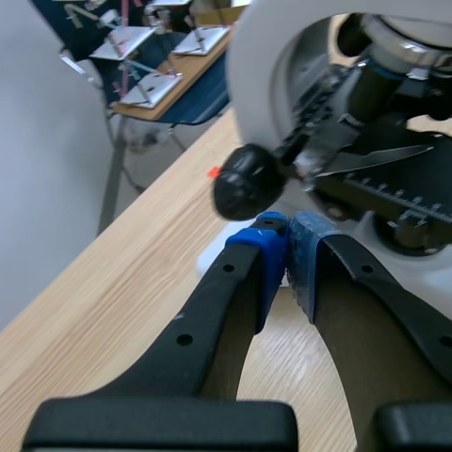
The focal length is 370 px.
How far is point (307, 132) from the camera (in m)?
0.239
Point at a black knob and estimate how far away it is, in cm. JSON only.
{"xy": [244, 182], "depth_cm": 28.9}
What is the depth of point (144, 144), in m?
1.752
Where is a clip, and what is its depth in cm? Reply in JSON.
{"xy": [365, 161], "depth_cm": 21.5}
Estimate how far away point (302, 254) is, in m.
0.121
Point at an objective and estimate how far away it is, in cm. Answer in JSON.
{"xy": [379, 89], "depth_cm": 19.4}
